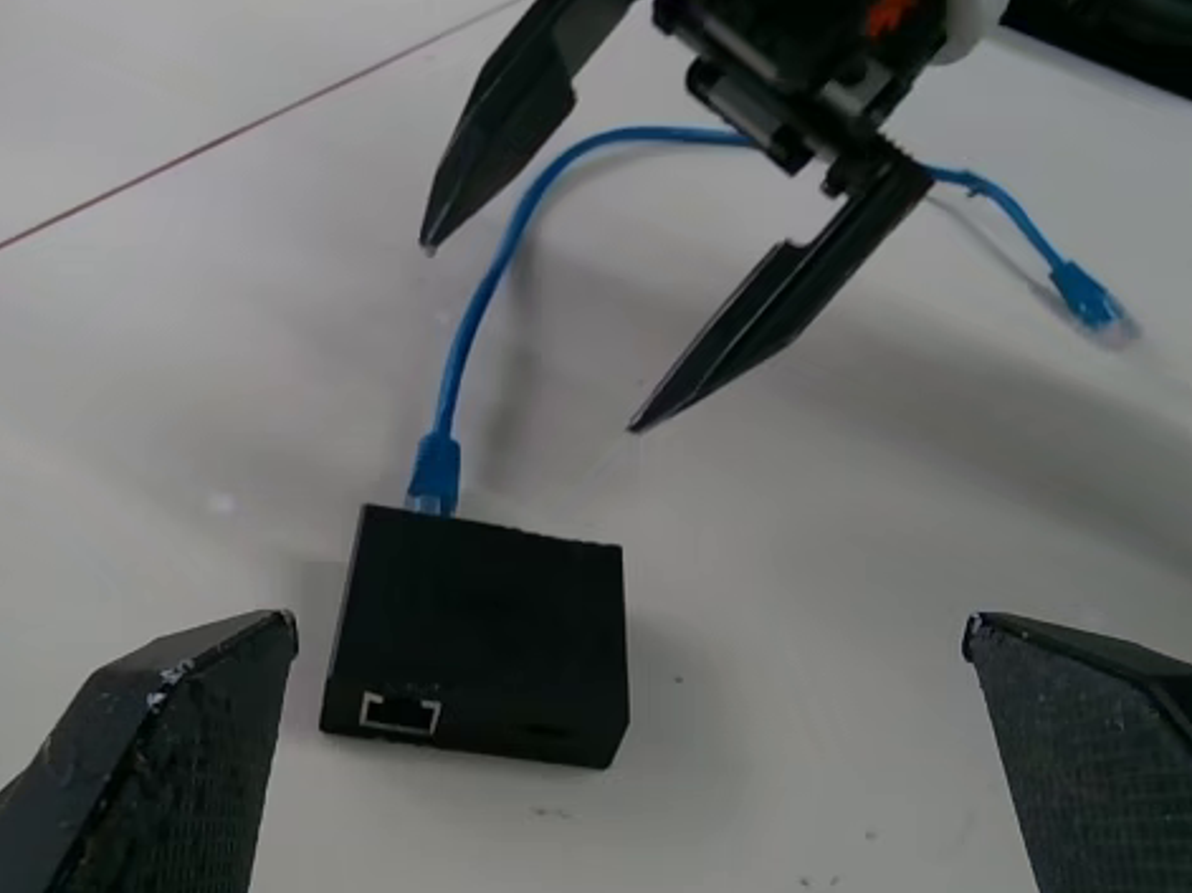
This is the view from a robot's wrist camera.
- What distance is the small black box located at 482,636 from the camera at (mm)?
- 181 millimetres
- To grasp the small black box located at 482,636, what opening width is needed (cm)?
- 5.2 centimetres
